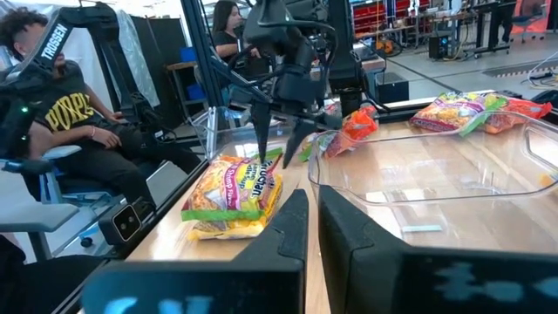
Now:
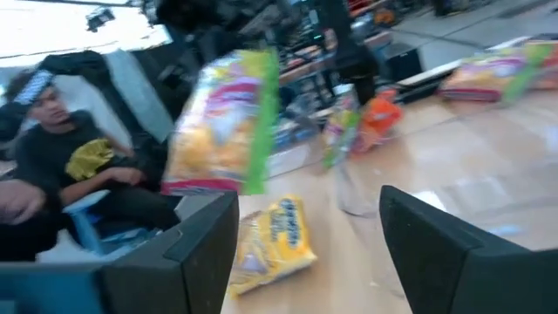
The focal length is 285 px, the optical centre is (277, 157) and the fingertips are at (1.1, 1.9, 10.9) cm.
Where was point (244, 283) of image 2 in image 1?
[205, 232]
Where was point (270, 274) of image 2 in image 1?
[226, 232]
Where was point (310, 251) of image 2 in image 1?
[262, 227]
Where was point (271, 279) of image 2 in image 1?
[226, 237]
